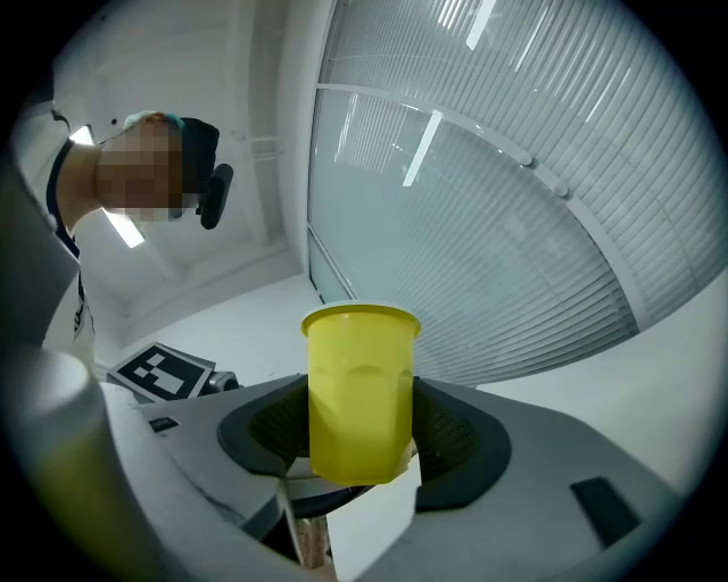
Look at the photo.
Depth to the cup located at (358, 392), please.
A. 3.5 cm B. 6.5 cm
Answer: B
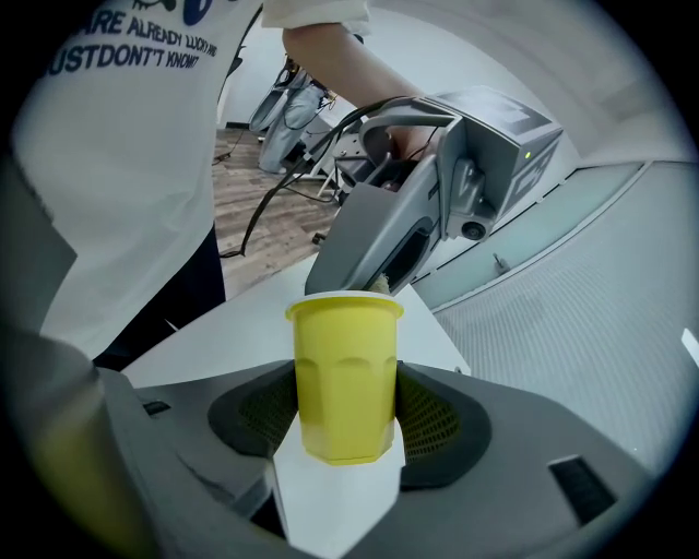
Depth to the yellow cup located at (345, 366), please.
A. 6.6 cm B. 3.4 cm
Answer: A
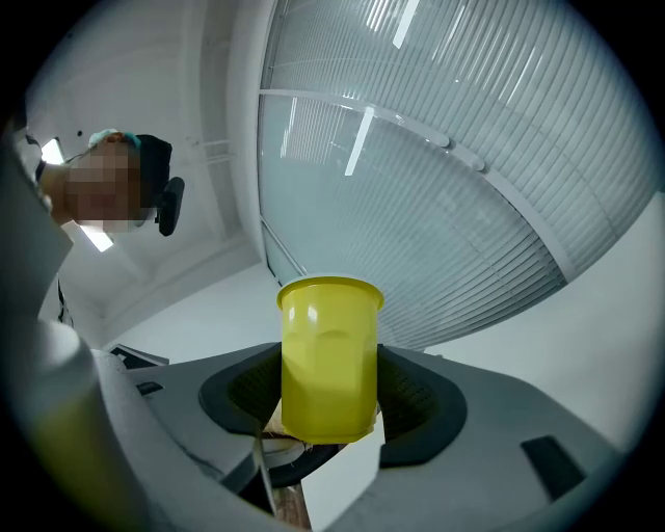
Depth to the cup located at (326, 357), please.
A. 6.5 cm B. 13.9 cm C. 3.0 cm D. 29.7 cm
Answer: A
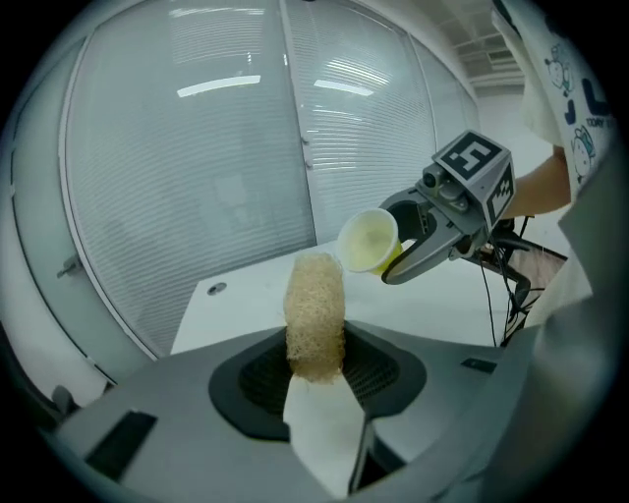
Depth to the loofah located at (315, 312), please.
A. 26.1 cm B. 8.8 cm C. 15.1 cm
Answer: B
